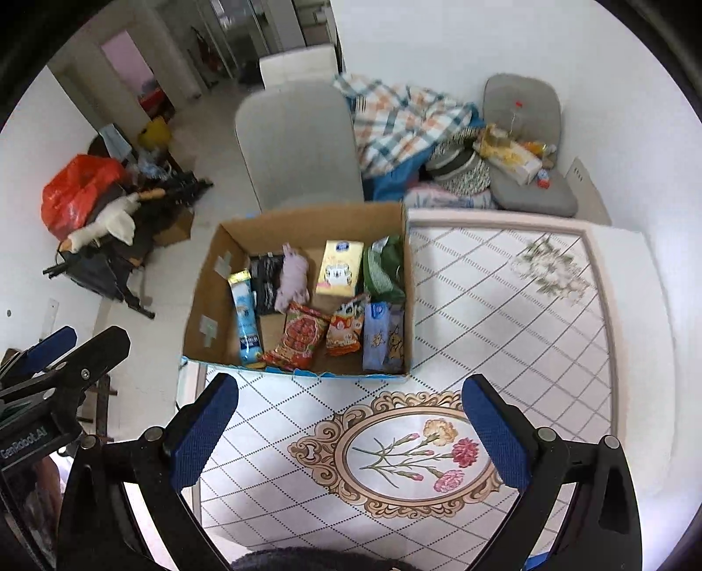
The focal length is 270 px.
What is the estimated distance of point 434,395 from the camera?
366mm

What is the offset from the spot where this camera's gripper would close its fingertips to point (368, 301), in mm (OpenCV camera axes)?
(27, -32, 248)

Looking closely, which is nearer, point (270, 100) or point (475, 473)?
point (475, 473)

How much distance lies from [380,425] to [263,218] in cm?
37.4

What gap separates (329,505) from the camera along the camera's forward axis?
1.062 feet

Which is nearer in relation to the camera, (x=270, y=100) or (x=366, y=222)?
(x=366, y=222)

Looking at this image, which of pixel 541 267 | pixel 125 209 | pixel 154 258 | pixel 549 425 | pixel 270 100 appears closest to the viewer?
pixel 549 425

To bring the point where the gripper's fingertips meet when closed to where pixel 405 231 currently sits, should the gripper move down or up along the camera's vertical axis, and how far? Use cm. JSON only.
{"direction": "up", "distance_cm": 13.2}

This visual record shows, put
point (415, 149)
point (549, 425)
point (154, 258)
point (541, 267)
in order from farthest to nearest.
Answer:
point (154, 258) > point (415, 149) > point (541, 267) > point (549, 425)

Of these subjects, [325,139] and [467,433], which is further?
[325,139]

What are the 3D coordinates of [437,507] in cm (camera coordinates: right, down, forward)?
(13.2, 31.0, 29.6)

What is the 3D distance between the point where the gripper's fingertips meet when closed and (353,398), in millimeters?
279

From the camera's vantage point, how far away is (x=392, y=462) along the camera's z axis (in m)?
0.338

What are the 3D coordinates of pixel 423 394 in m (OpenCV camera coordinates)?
(0.110, 0.140, 0.369)

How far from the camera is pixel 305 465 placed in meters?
0.355

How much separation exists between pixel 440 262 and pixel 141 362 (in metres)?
1.718

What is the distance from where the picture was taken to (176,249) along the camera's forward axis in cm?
155.6

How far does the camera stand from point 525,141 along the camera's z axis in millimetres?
808

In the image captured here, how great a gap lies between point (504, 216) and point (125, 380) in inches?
79.97

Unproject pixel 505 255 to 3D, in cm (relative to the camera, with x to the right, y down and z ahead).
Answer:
(28.4, -7.7, 42.7)

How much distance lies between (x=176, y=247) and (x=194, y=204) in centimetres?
37.5

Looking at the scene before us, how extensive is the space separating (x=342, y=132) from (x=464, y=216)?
468 mm

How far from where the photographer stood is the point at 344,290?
0.397 meters

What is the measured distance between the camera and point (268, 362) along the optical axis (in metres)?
0.410

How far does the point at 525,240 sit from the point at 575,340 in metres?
0.210

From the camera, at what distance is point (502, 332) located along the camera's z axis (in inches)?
14.97

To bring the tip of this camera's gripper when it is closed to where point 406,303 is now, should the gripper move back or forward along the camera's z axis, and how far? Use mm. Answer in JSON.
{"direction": "forward", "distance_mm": 239}
